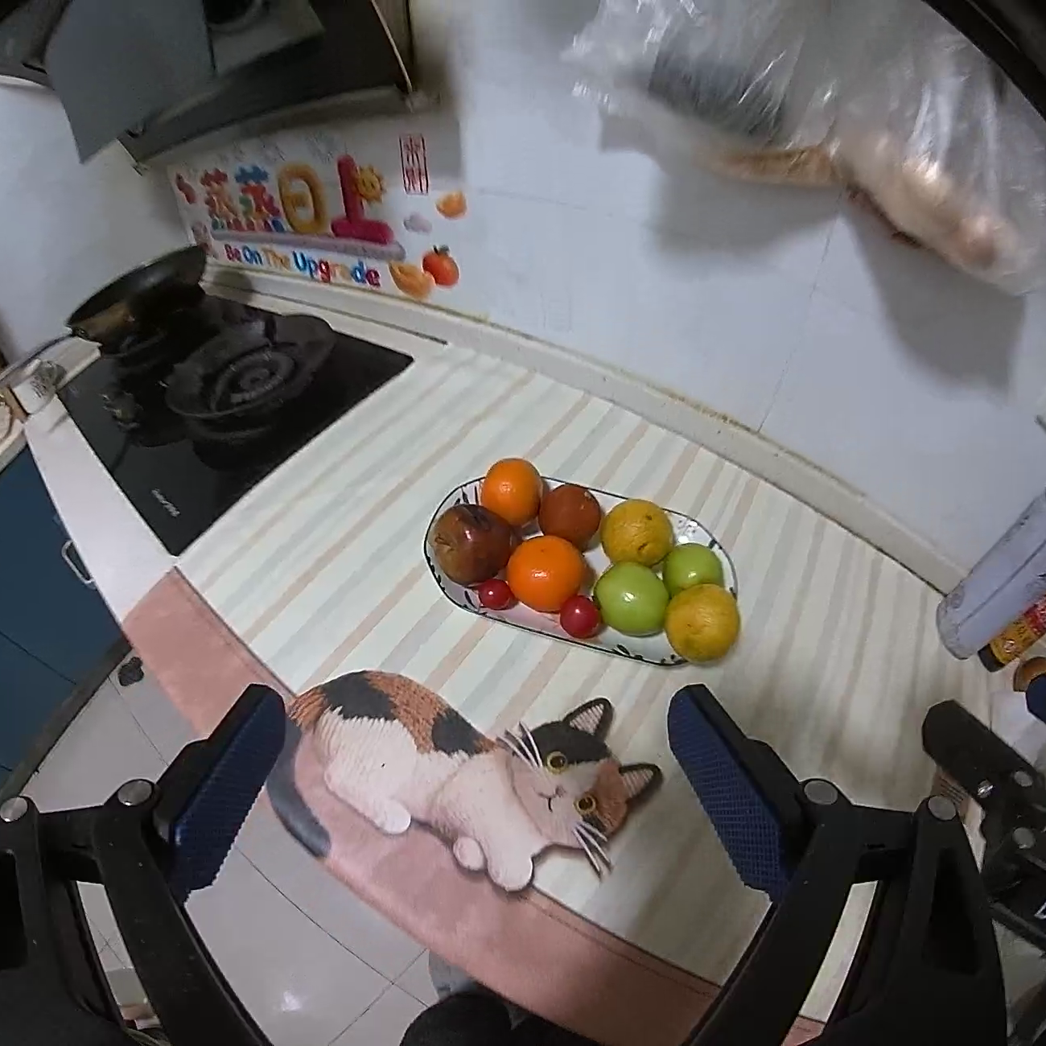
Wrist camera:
Input: Sorting detections by x descending, would the oval fruit plate located at (693,531) come before or after an object sitting exactly at the image centre?
Output: before
Input: If the oval fruit plate located at (693,531) is the target, which direction of camera turn would worsen the aim, right or left?
Output: left
